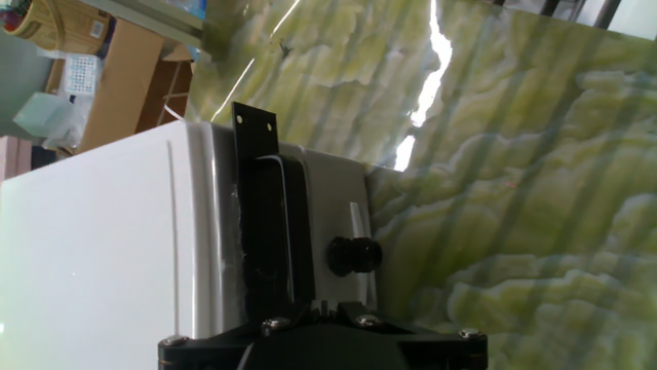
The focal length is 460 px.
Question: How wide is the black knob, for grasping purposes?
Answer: 0.9 in

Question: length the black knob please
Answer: 1.5 in

